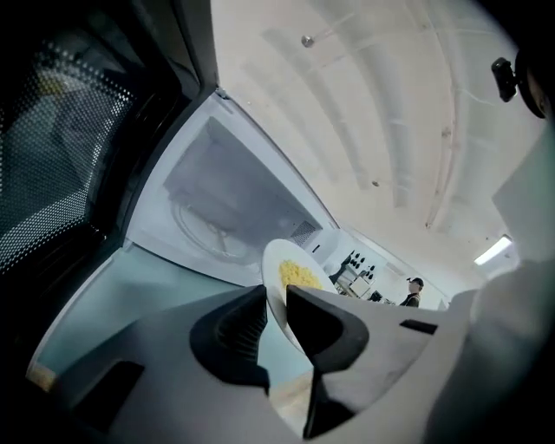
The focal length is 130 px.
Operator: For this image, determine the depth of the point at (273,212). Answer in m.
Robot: The camera is 0.436 m from the point at (273,212).
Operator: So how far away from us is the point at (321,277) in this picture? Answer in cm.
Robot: Maybe 16.7 cm.
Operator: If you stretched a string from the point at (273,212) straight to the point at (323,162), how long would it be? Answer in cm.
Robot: Approximately 493.9 cm.
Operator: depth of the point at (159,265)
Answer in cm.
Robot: About 16.4 cm.
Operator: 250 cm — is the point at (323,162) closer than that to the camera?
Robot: no
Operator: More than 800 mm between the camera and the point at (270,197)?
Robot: no
